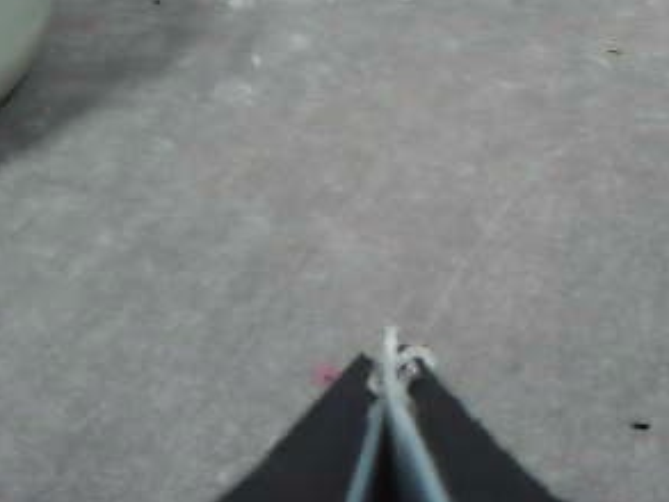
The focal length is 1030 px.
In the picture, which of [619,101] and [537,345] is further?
[619,101]

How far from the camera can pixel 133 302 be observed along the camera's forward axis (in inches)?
12.76

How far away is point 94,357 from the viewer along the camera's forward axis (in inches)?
12.01

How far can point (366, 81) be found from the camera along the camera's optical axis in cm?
44.8

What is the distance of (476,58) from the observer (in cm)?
46.8

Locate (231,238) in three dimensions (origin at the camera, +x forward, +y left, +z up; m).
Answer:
(0.352, 0.035, 0.004)

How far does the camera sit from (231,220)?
14.18 inches

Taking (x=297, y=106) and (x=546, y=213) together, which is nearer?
(x=546, y=213)

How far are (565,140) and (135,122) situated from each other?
0.17m

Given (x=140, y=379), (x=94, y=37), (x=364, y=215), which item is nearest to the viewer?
(x=140, y=379)

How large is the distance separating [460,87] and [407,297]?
0.483 ft

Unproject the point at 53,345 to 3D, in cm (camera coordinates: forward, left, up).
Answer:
(30.8, 8.1, -2.7)

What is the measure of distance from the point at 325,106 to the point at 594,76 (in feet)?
0.42

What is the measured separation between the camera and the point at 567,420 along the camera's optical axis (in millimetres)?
289

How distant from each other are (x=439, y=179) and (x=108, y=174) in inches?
4.80

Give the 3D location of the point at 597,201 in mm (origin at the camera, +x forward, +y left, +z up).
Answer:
(376, -97, 18)

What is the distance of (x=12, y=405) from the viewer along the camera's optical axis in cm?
29.0

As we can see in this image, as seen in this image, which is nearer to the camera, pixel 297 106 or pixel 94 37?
pixel 297 106

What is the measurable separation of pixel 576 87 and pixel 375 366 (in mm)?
351

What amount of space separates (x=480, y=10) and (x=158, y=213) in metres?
0.23

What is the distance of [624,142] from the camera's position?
0.41 metres

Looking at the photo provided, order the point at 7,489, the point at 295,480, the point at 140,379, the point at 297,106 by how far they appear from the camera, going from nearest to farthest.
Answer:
the point at 295,480 < the point at 7,489 < the point at 140,379 < the point at 297,106

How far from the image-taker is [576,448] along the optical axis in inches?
11.05
